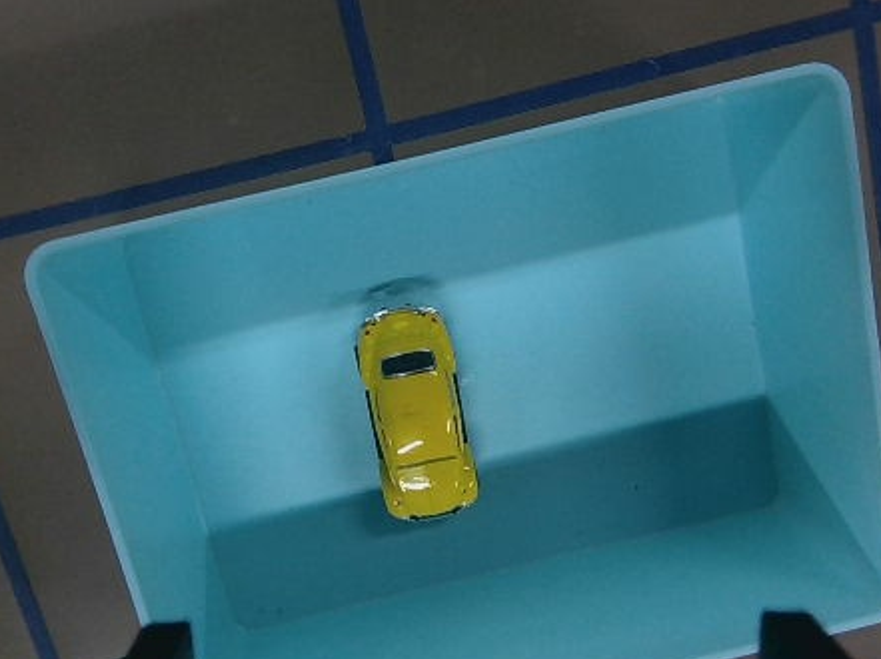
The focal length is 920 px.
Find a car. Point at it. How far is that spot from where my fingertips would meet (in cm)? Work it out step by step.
Where the fingertips would meet: at (472, 644), depth ≈ 16.0 cm
Car: at (404, 352), depth ≈ 43.3 cm
Forward = object depth − fingertip depth = 43.3 − 16.0 = 27.3 cm
Right of the fingertips ≈ -1.3 cm
Down from the fingertips ≈ -3.4 cm
Total distance = √(forward² + right² + down²) = √(27.3² + (-1.3)² + (-3.4)²) = 27.5 cm
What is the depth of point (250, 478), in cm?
47.8
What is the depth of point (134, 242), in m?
0.449
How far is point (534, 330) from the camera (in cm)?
46.7
